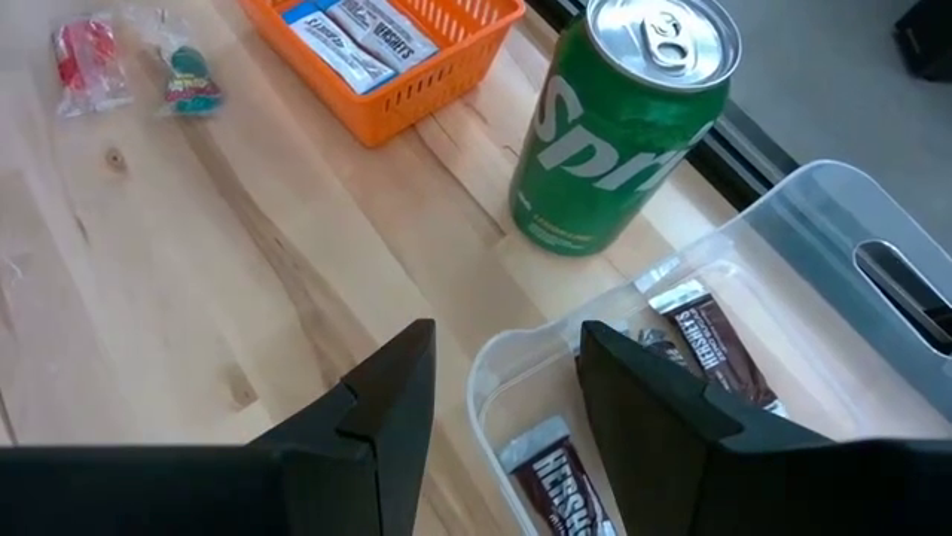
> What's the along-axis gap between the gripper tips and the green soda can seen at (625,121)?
74 mm
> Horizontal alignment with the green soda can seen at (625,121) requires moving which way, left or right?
Right
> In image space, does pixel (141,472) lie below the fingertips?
Yes
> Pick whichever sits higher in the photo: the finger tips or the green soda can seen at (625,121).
The green soda can seen at (625,121)
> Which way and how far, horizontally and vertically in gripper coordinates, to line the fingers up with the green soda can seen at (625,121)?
Right: 40 mm, up: 44 mm
